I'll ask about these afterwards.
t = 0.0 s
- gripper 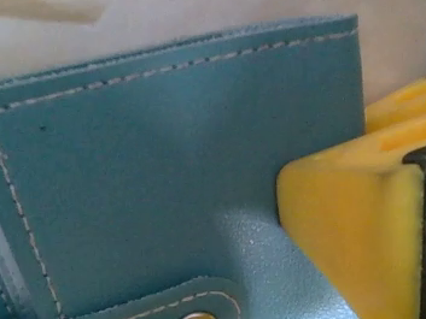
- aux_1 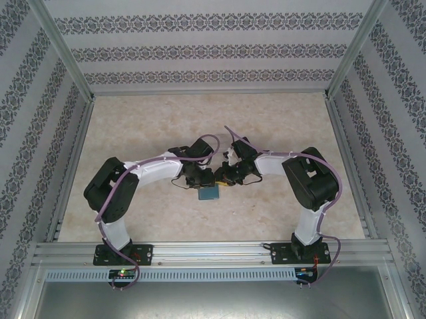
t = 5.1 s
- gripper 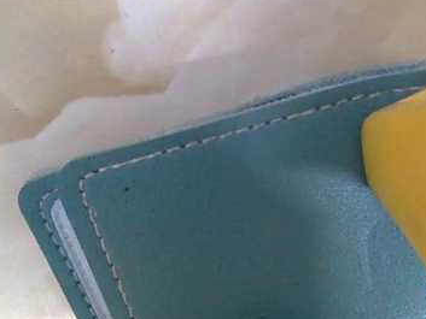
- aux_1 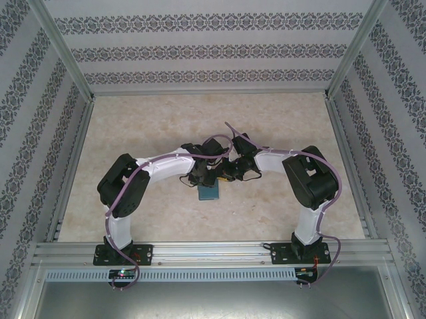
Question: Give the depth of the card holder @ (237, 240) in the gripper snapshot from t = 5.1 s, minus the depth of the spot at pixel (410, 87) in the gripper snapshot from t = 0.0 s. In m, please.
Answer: -0.026 m.

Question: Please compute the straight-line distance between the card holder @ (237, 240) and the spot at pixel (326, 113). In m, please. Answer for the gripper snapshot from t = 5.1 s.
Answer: 0.026 m.

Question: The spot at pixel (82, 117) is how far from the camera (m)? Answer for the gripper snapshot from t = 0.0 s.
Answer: 0.076 m.

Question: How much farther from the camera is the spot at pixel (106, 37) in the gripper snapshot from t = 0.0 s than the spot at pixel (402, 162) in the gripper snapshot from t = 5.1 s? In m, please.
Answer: 0.026 m.

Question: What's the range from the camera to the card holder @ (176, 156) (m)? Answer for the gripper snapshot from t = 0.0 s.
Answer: 0.084 m.

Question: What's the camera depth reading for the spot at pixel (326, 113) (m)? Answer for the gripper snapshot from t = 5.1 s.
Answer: 0.078 m.

